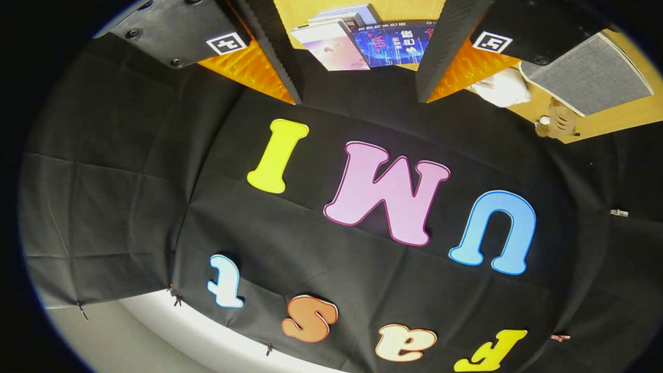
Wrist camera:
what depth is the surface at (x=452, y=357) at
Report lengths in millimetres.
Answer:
About 645 mm.
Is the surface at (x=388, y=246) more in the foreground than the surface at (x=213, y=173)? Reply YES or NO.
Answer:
YES.
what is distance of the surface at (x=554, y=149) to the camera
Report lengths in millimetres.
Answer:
About 637 mm.
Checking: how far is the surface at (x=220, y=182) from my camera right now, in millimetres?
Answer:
About 901 mm.
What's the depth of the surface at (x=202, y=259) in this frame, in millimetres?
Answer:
About 890 mm.
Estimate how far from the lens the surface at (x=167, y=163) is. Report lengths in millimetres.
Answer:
About 802 mm.
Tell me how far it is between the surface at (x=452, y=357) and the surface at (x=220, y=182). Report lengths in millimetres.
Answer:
About 1316 mm.
